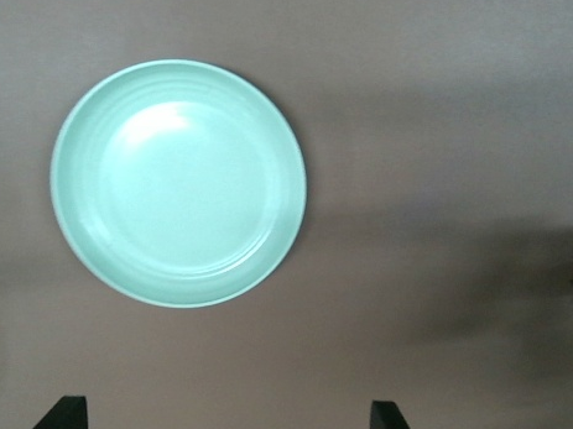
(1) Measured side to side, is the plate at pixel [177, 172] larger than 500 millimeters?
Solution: no
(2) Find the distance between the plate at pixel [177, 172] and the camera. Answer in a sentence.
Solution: From the viewpoint of this photo, the plate at pixel [177, 172] is 39.0 centimeters away.
